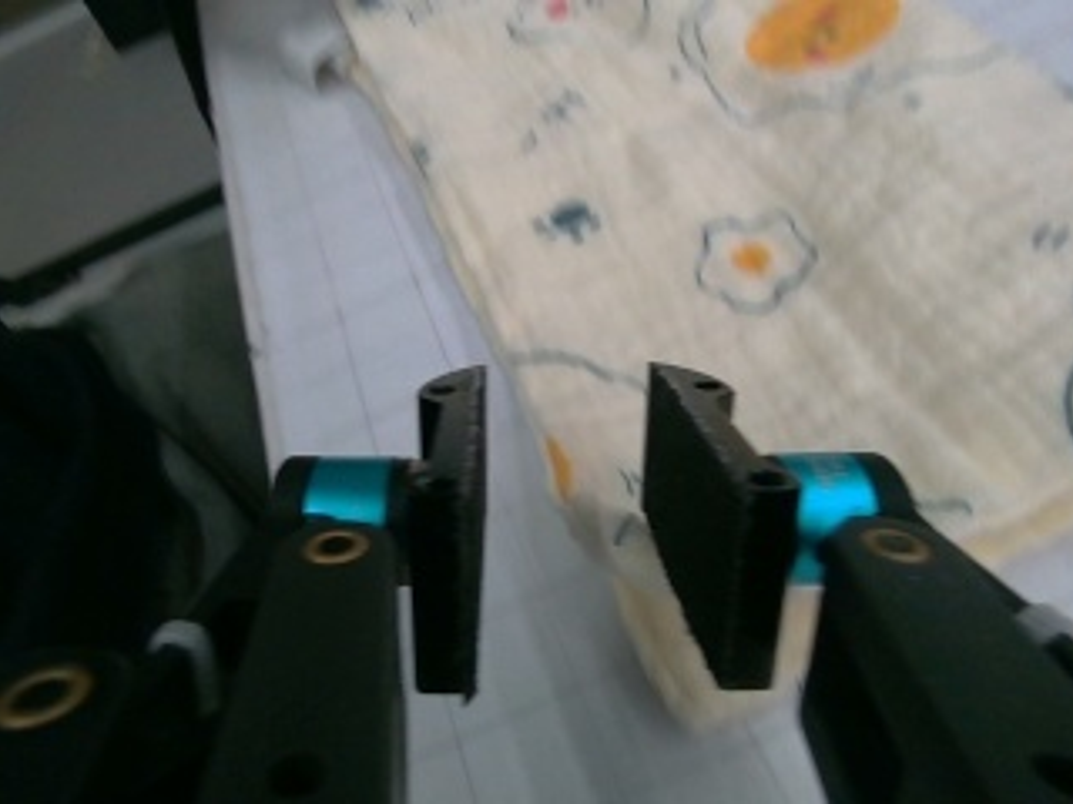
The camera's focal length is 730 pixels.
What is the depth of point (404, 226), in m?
0.221
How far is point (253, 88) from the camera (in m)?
0.301
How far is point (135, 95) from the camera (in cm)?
173.7
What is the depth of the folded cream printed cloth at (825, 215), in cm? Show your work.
True span ≈ 15.4 cm
Endpoints: (509, 371), (1071, 95)
Span in pixels = √((1071 − 509)² + (371 − 95)²) = 626 px
Depth = focal length × true span / span in pixels = 730 × 15.4 / 626 = 18.0 cm
